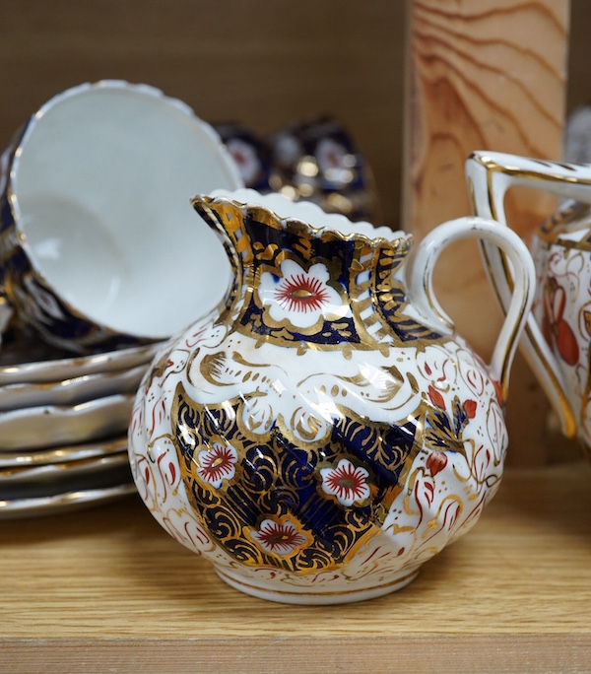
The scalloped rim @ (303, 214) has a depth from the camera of 37 centimetres.
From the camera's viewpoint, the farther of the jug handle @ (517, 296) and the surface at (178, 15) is the surface at (178, 15).
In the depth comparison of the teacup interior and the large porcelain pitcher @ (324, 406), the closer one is the large porcelain pitcher.
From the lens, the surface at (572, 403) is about 38 centimetres away.
